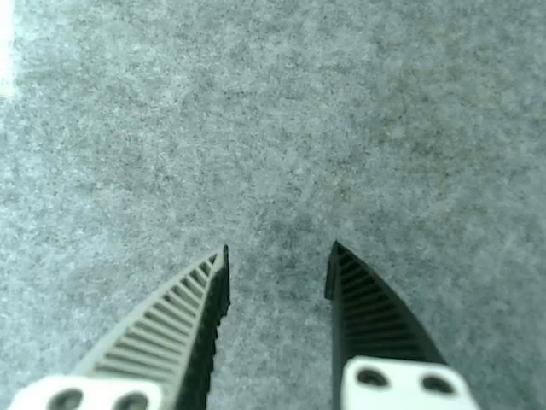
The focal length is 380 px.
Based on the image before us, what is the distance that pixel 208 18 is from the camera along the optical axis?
17.1cm

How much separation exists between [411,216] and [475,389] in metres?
0.075

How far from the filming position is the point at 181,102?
16.6cm

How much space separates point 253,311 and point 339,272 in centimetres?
5.6

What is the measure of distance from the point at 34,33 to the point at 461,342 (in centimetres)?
22.4

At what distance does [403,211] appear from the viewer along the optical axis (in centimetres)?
16.4

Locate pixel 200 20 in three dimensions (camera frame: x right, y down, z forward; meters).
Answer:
(-0.031, -0.082, 0.171)

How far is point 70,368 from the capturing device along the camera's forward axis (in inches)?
6.07

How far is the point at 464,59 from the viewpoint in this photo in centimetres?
17.2

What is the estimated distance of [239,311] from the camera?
0.158m

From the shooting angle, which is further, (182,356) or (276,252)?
(276,252)

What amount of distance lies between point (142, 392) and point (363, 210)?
0.116m

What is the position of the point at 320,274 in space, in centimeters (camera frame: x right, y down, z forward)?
(2.0, 2.8, 16.1)

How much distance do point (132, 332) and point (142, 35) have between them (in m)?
0.132

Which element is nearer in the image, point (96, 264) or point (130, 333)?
point (130, 333)

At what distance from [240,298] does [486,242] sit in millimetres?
106

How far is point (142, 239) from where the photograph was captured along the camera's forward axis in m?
0.161

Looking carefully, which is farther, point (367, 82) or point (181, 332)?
point (367, 82)

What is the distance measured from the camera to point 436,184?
16.6cm

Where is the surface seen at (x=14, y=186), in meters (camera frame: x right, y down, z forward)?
(-0.107, -0.008, 0.161)

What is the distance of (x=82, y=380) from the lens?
0.074 meters
